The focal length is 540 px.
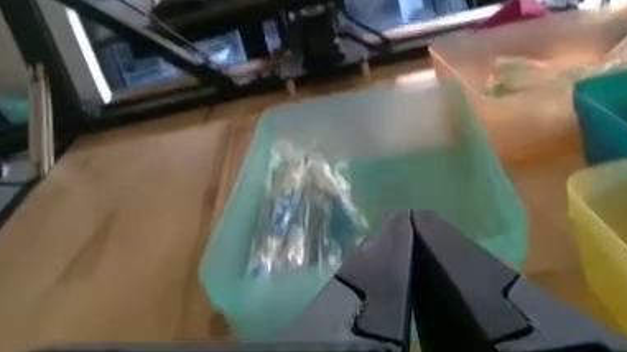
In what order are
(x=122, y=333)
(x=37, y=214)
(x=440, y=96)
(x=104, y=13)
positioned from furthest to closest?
(x=104, y=13) → (x=37, y=214) → (x=440, y=96) → (x=122, y=333)

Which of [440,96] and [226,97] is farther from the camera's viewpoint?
[226,97]

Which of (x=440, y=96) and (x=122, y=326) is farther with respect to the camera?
(x=440, y=96)

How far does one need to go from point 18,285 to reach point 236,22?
749 mm

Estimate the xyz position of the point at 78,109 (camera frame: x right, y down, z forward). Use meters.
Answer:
(-0.316, -0.092, 0.748)

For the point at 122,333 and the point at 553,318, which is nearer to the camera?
the point at 553,318

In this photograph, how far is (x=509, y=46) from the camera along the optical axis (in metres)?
0.57

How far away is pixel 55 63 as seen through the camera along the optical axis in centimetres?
71.7

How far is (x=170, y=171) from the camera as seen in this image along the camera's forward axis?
1.955 ft

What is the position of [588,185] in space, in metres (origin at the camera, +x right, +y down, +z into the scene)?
(0.160, 0.006, 0.295)

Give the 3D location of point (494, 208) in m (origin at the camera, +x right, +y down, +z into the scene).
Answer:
(0.123, 0.022, 0.352)

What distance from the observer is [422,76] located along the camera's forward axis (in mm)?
674

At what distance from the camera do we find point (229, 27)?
1.10 meters

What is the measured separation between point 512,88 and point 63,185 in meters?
0.51

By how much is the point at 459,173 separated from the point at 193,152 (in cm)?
31.7

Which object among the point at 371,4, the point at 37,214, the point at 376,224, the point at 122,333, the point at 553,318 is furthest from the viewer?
the point at 371,4

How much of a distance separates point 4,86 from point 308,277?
12.213 ft

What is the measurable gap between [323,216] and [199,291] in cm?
10.4

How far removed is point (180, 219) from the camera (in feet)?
1.65

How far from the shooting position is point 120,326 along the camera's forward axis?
387mm

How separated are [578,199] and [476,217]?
0.388ft

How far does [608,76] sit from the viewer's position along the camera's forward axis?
0.40 metres

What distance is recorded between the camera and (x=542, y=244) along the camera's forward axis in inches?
13.77
